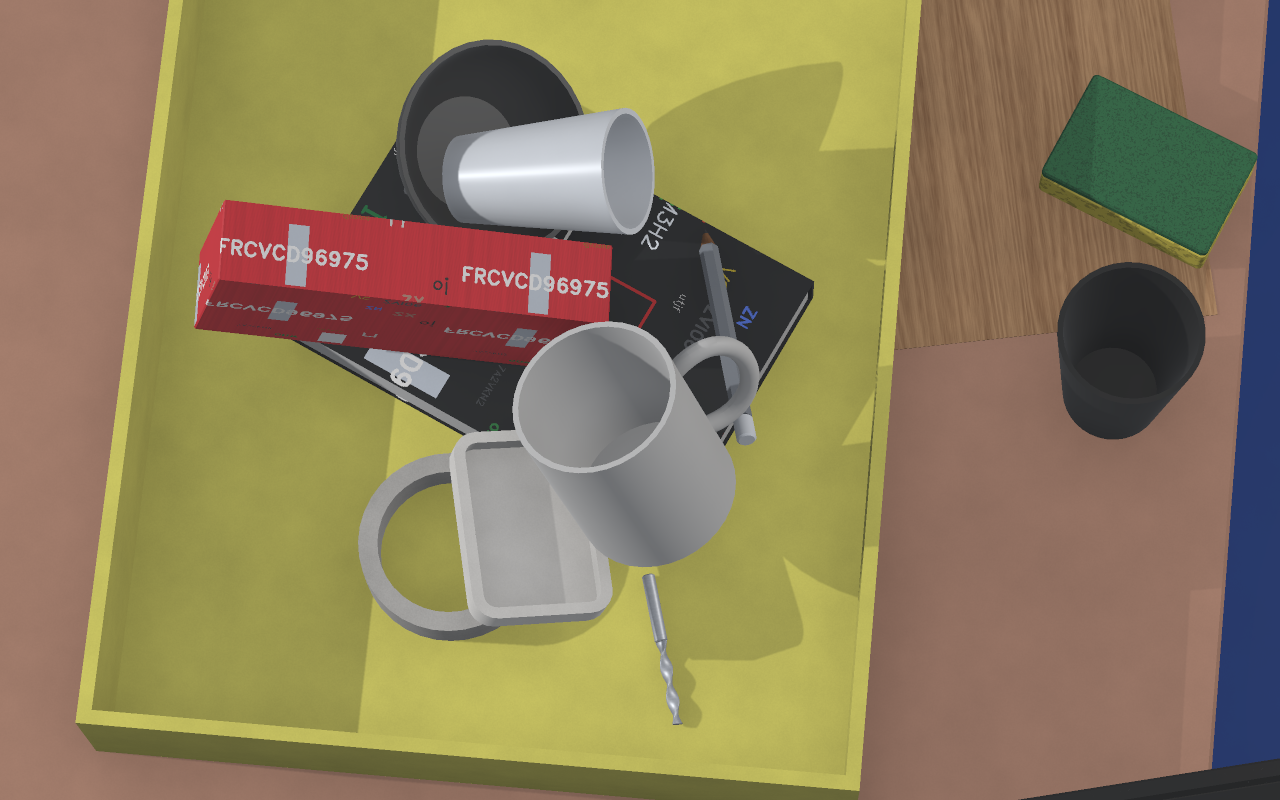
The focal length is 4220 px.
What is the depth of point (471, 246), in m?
2.150
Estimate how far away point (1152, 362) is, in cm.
225.6
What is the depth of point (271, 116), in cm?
231.3
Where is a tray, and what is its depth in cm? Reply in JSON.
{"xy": [520, 539], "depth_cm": 219.7}
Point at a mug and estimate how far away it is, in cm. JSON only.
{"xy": [609, 415], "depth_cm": 219.1}
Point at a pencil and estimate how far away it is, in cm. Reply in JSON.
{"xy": [724, 329], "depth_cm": 221.2}
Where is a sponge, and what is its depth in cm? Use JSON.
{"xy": [1147, 171], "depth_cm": 226.6}
